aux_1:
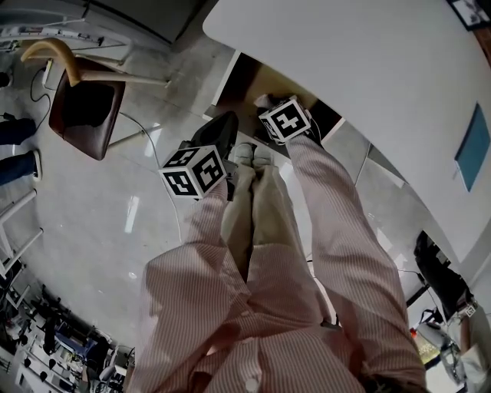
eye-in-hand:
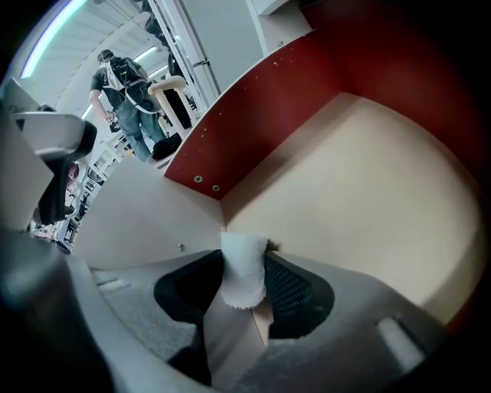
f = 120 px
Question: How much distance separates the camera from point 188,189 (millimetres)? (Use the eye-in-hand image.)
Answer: about 164 mm

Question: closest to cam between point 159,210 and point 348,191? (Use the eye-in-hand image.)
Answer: point 348,191

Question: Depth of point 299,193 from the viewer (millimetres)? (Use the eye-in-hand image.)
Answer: about 119 mm

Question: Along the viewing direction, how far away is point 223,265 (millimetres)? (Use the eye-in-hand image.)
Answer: about 105 mm

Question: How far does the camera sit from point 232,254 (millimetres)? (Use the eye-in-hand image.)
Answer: about 104 mm

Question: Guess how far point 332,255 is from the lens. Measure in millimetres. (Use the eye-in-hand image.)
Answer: about 79 mm

